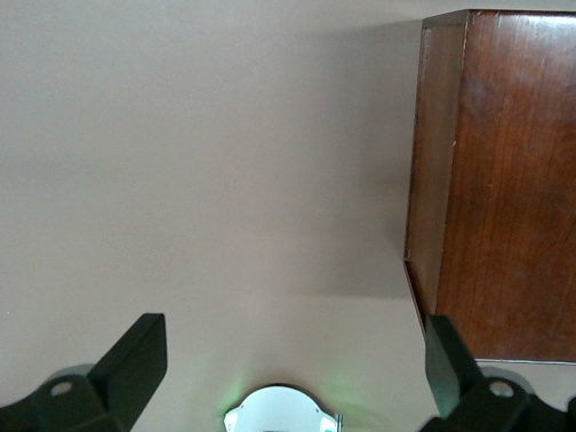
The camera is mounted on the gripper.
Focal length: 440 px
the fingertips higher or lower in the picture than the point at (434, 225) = lower
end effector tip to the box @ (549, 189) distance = 32.4 centimeters
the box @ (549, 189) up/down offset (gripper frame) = up: 2.4 centimeters
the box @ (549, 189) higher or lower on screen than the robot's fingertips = higher
